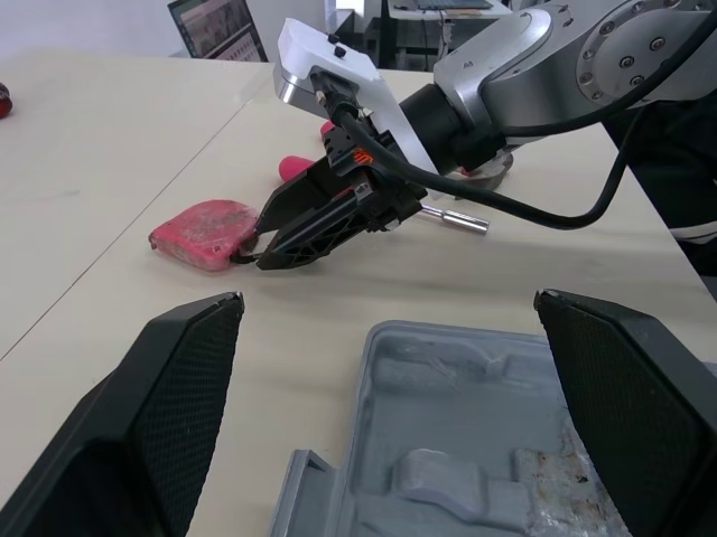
The estimated depth of the screwdriver shaft at x=459, y=217 from the camera is 12.9 inches.
The point at x=398, y=184 is farther from the camera than the point at x=411, y=177 by 1.9 inches.
The point at x=441, y=224 appears at a camera distance of 12.9 inches.
The estimated depth of the point at x=558, y=65 from the camera is 7.7 inches.
The camera's distance to the point at x=618, y=104 comes out to 7.6 inches.
